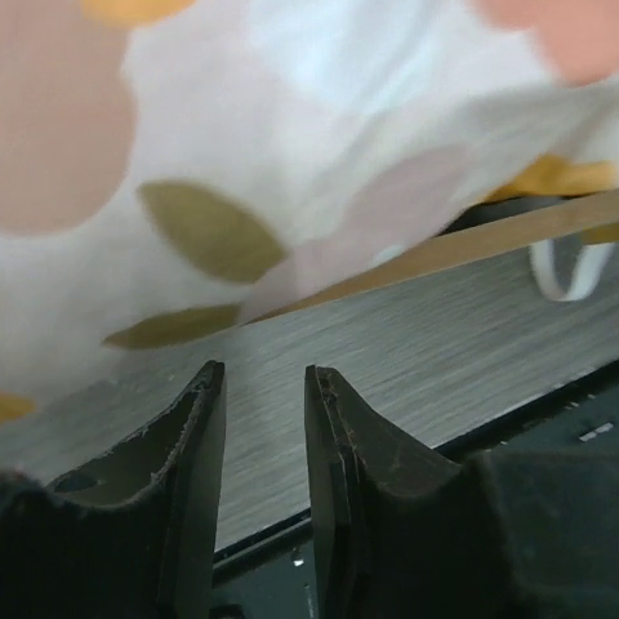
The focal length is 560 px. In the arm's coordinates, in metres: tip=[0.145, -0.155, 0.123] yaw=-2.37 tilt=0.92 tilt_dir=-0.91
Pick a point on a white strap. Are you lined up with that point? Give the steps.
White strap: pixel (592, 257)
Going straight down, the gripper lands at: (240, 359)
Error right in the image ≈ 0.173 m
Error up in the image ≈ 0.050 m
Image right, in the arm's axes = (cos(yaw), sin(yaw)) = (cos(-2.37), sin(-2.37)) = (-0.717, -0.697)
Image up, in the arm's axes = (-sin(yaw), cos(yaw)) = (0.697, -0.717)
Move = error right × image right + error up × image up = 0.173 × (-0.717, -0.697) + 0.050 × (0.697, -0.717) = (-0.089, -0.156) m
New position = tip + move = (0.145, -0.155) + (-0.089, -0.156) = (0.056, -0.311) m
Distance to move = √((-0.089)² + (-0.156)²) = 0.180 m
Lined up (within 0.02 m)? 0.180 ≥ 0.02, so no
